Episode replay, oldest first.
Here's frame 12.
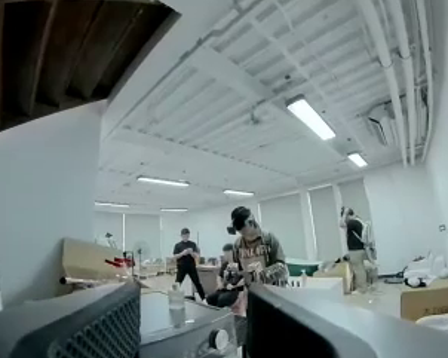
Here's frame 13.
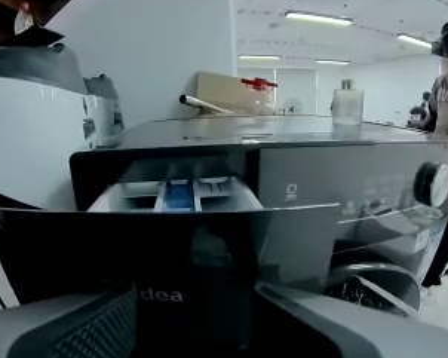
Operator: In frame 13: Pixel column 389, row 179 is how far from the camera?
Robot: 26 centimetres
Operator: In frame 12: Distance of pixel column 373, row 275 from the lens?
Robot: 420 centimetres
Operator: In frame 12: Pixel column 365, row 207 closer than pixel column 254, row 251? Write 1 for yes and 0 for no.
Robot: 0
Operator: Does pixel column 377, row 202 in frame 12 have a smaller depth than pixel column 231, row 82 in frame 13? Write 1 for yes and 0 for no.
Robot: 0
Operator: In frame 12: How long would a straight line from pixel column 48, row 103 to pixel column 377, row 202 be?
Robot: 570 centimetres
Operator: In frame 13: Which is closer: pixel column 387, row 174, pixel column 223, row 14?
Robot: pixel column 387, row 174
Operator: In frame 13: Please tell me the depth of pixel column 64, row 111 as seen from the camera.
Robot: 40 centimetres
